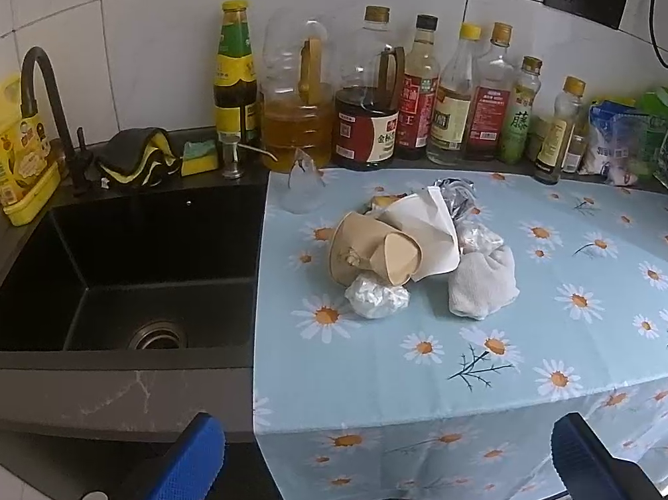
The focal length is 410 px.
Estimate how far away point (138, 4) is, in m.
0.417
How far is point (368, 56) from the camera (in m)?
0.511
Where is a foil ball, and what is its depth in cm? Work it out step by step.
Location: (376, 297)
Edges: (345, 290), (402, 308)
Apparent span = √((402 − 345)² + (308 − 290)²) = 60 px
Physical span ≈ 5.8 cm
Depth = focal length × physical span ÷ apparent span = 410 × 5.8 ÷ 60 = 39.6 cm
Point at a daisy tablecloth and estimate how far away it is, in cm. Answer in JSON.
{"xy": [588, 326], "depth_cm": 44.5}
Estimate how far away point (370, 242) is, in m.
0.384
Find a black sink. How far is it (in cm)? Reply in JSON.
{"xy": [124, 273], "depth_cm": 62.2}
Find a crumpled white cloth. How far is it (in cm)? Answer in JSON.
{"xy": [482, 283], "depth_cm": 41.1}
